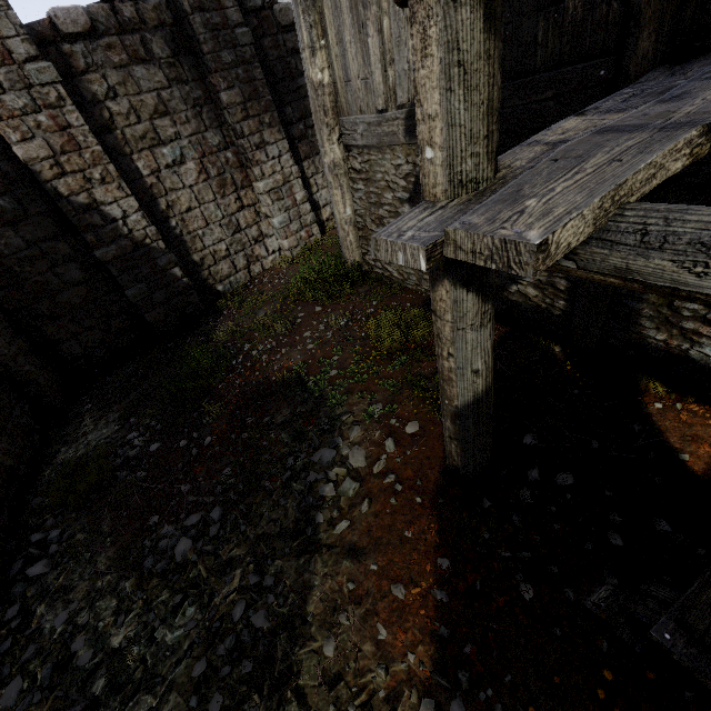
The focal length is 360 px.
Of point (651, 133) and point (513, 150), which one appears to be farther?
point (513, 150)

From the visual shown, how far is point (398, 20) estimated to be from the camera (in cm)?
422

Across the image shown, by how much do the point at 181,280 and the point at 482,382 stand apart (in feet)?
27.2

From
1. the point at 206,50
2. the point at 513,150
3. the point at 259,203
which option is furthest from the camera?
the point at 259,203

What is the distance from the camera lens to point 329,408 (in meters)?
4.96

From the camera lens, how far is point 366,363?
5.44 meters

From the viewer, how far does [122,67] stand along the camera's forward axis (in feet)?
23.7

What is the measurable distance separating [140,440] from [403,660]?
16.0 feet

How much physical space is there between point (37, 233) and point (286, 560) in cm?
802

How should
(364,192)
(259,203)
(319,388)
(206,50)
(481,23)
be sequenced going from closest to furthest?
(481,23), (319,388), (364,192), (206,50), (259,203)

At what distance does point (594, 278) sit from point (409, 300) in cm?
514

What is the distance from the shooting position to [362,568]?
124 inches

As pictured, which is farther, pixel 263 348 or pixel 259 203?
pixel 259 203

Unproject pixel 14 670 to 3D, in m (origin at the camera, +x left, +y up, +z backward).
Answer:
(3.19, -2.95, -3.33)

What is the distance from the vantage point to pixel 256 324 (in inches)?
291

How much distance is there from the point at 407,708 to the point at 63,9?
1103cm

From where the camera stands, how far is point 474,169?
5.98 ft

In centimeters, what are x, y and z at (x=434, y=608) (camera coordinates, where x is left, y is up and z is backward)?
(-62, -196, -276)

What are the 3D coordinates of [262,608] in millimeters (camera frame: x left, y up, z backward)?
(825, -2248, -3162)

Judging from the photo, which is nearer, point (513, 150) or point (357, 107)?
point (513, 150)

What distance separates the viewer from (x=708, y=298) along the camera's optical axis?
3.86 ft

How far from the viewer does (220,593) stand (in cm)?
338

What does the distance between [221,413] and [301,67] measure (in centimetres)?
977
